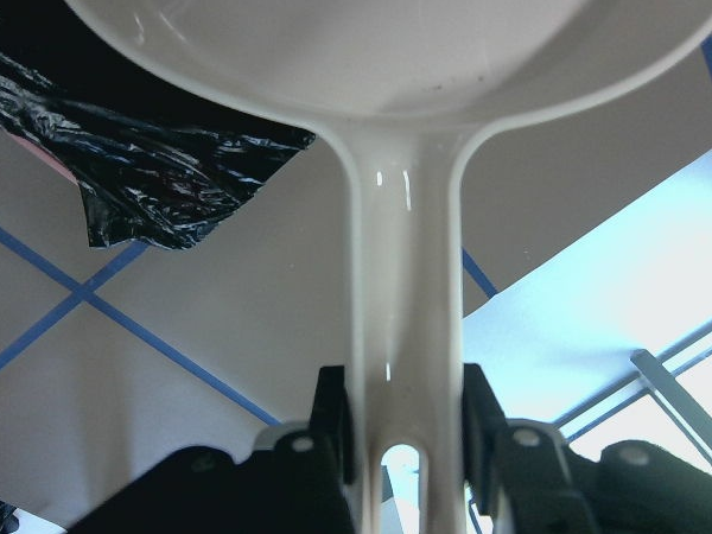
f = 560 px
* **the point at (1,112) camera distance (m):** 0.251
* **camera depth of the point at (375,271) (m):** 0.144
* **estimated depth of the point at (611,48) (m):** 0.175
* **depth reading for the point at (129,269) (m):** 0.415
* **Euclidean the point at (1,112)–the point at (82,497) (m):** 0.418
